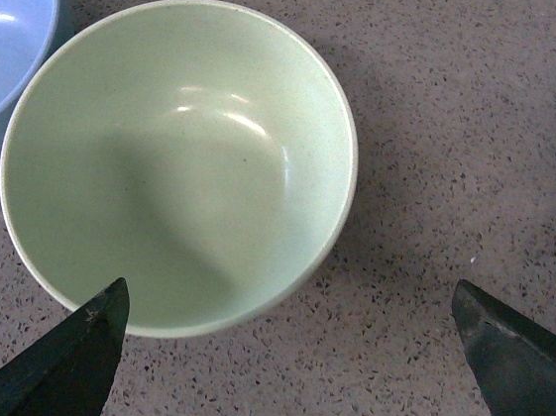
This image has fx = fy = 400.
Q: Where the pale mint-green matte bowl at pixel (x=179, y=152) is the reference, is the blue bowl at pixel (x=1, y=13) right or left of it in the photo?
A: left
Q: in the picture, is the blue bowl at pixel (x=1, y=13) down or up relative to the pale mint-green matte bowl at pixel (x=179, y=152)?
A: up
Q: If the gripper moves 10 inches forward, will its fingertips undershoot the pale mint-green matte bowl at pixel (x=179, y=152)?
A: no
